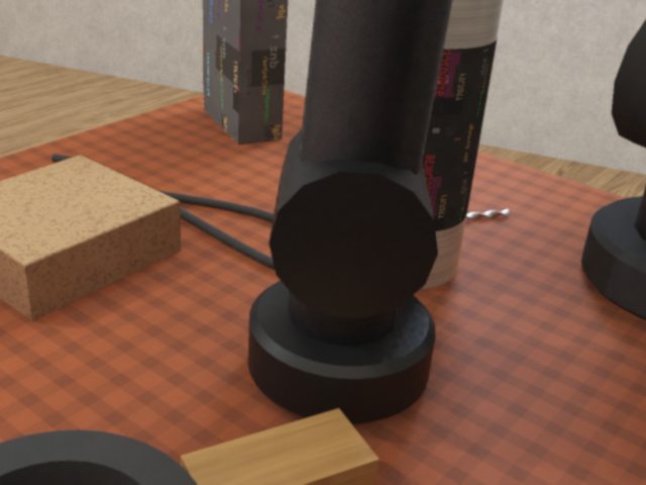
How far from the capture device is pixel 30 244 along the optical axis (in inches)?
17.51

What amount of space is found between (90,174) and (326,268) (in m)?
0.243

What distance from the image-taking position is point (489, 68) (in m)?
0.451

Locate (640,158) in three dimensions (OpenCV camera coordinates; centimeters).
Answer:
(100.5, -26.7, 260.6)

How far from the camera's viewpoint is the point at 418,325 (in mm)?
404

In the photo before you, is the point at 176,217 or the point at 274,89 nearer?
the point at 176,217

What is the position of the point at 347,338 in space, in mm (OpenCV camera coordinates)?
(12, 46, 384)

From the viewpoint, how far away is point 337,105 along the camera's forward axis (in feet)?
1.089

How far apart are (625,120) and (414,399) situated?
8.55 inches

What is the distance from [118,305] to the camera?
46.3cm

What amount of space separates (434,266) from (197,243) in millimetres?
157

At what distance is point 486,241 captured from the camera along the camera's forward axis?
561 mm

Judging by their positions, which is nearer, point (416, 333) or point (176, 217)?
point (416, 333)

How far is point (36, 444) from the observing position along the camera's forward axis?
296 mm

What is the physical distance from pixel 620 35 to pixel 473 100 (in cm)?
224.1

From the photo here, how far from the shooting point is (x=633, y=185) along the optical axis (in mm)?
2541
